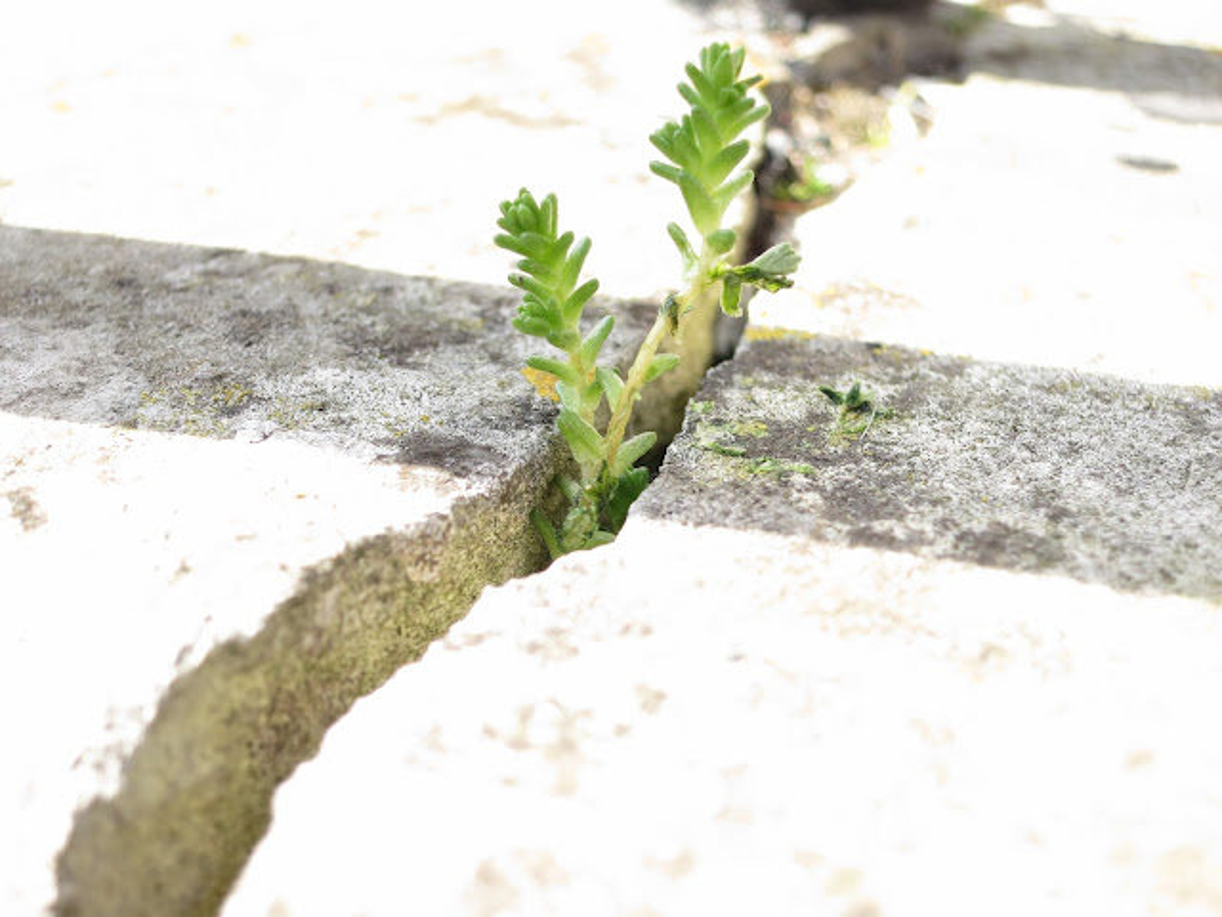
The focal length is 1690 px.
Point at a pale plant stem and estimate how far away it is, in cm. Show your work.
Position in the image: (652, 350)
Edges: (606, 461), (707, 247)
Size in pixels = √((707 - 606)² + (461 - 247)²) = 237 px
Real size ≈ 2.8 cm
Depth = focal length · real size / size in pixels = 1690 · 2.8 / 237 = 20.0 cm
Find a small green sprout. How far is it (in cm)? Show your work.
Position in the image: (701, 270)
Edges: (545, 541), (728, 48)
Size in pixels = √((728 - 545)² + (541 - 48)²) = 526 px
Real size ≈ 6.2 cm
Depth = focal length · real size / size in pixels = 1690 · 6.2 / 526 = 19.9 cm
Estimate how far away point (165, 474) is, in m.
0.200
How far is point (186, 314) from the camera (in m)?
0.235
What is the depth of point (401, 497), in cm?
19.5
